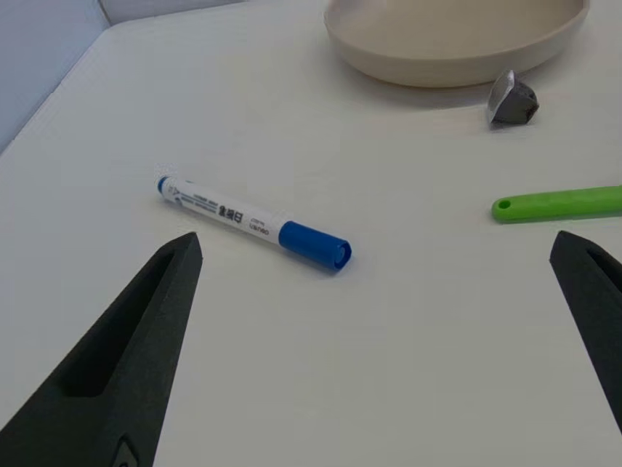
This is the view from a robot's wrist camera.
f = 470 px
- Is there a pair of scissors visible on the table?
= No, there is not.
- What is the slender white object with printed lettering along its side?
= A marker pen.
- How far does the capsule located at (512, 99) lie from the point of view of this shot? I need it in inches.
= 11.7
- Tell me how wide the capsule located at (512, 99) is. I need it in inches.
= 1.4
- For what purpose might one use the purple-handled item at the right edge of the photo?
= The handle there is green, not purple; its purpose is unclear.
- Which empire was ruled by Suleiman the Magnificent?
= The Ottoman Empire.
